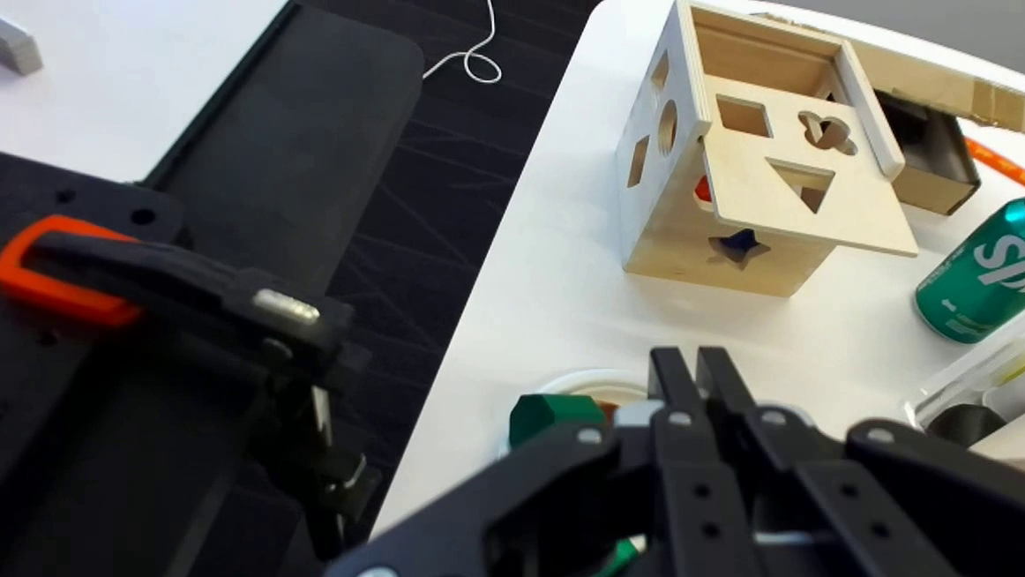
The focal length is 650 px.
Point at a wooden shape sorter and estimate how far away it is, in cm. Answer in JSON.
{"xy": [754, 117], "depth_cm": 43.6}
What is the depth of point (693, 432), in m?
0.12
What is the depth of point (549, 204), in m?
0.52
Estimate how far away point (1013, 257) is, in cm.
46.9
